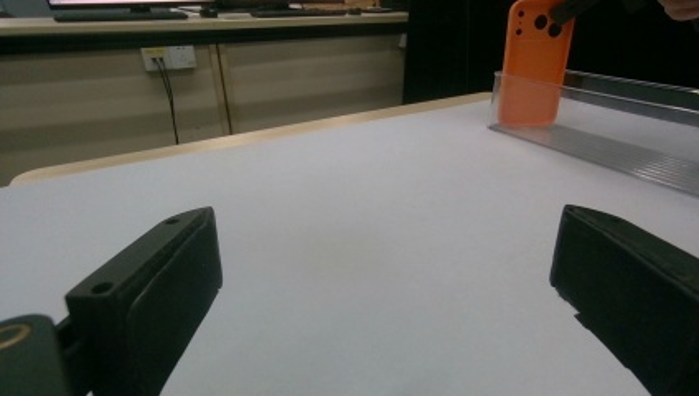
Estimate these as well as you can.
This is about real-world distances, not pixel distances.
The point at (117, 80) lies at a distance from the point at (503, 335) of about 141.8cm.
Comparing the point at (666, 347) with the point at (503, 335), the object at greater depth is the point at (503, 335).
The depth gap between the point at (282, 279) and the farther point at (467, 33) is 121.4cm.
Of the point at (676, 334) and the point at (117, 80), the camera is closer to the point at (676, 334).
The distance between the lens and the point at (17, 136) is 112.4cm.
